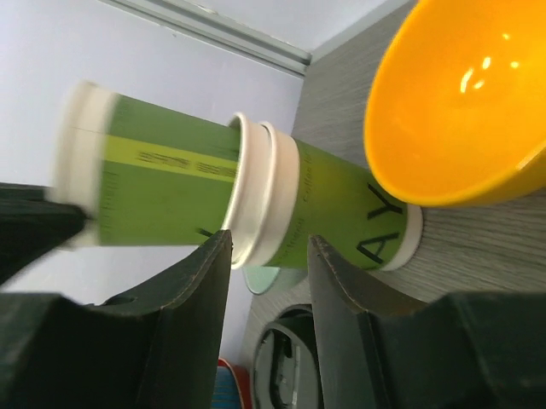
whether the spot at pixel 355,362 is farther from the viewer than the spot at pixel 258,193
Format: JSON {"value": false}
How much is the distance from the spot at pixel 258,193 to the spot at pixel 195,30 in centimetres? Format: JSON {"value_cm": 39.1}
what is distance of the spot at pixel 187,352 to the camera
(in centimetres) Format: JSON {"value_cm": 7.7}
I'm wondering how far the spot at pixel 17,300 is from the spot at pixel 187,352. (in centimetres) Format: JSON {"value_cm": 4.9}
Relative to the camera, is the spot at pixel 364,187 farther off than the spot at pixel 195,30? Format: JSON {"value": false}
